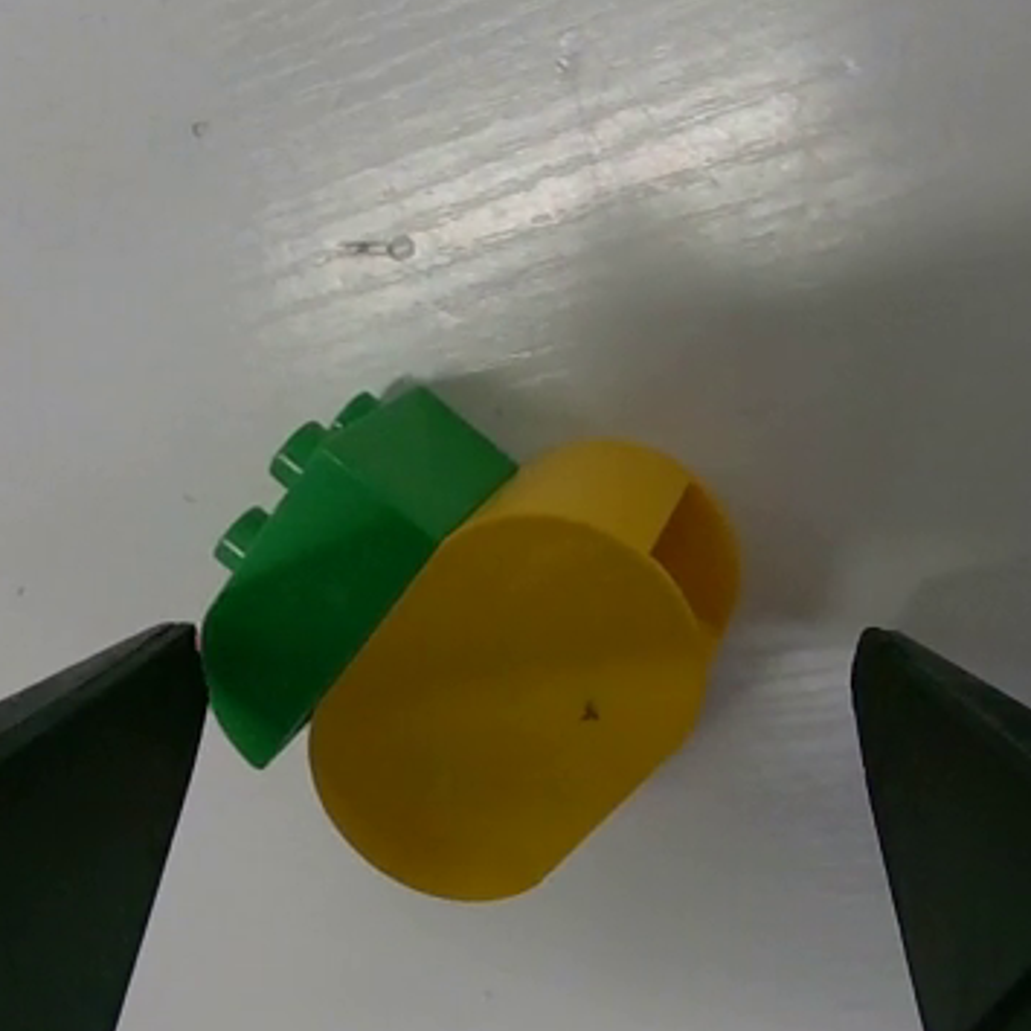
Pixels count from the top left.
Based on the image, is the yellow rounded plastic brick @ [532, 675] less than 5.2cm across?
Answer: Yep
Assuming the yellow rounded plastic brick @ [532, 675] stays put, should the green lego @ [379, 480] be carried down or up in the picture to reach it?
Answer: down
